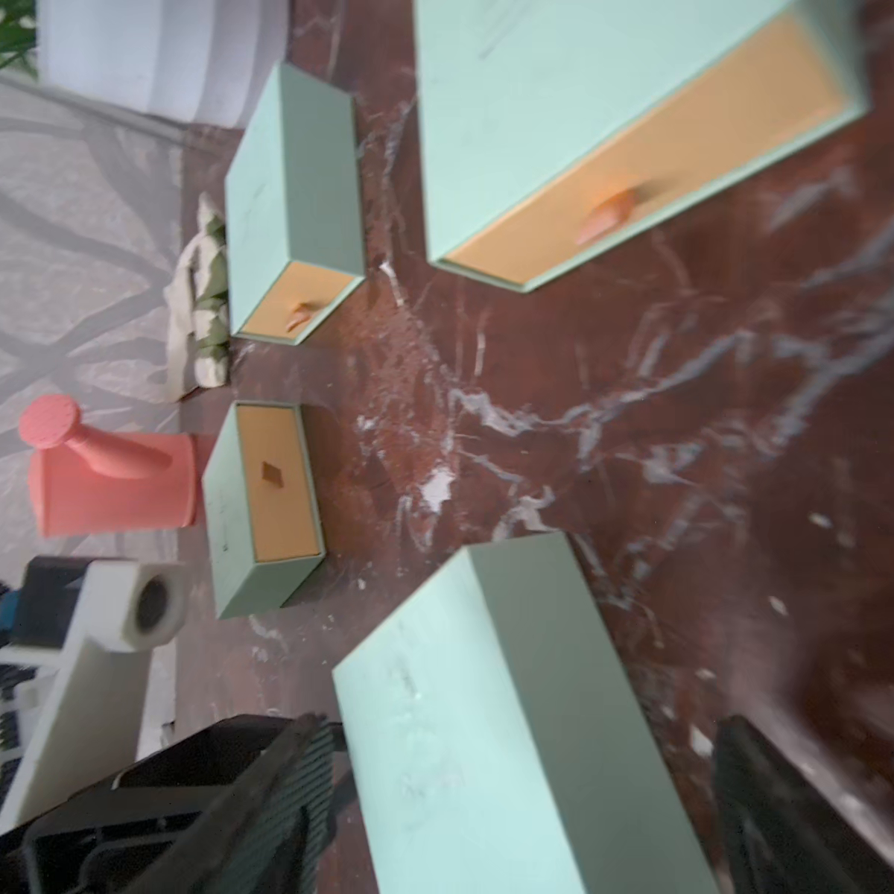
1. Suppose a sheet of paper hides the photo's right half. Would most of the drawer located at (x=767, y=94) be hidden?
yes
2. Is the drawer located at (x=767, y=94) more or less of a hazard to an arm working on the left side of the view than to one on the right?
less
